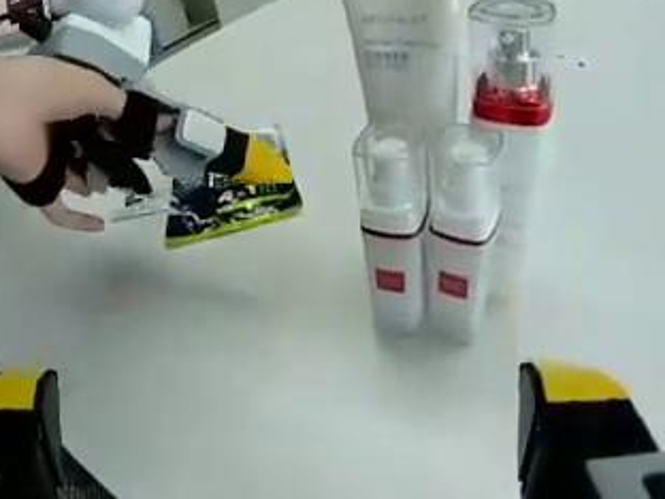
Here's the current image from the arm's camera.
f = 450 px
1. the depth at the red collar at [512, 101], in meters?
0.175 meters
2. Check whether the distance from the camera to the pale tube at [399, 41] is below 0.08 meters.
No
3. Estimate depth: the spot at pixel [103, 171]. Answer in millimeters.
265 millimeters
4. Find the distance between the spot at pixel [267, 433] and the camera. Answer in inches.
8.6 inches
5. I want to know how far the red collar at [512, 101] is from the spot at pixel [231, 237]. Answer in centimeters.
23.3 centimeters
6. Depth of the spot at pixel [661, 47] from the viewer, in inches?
18.6 inches
